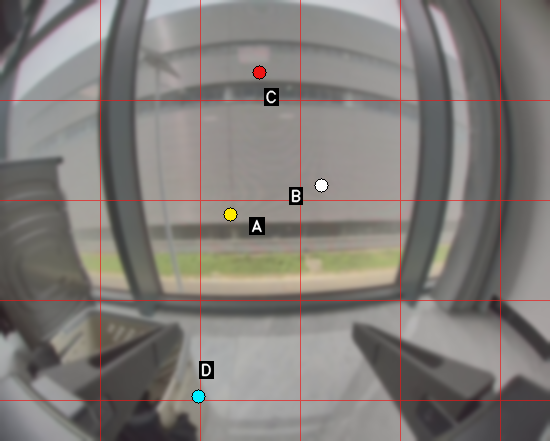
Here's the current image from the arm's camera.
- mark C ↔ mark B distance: 22 in.
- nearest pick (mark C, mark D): Mark D.
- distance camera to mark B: 32 in.
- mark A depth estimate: 32 in.
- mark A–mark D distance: 27 in.
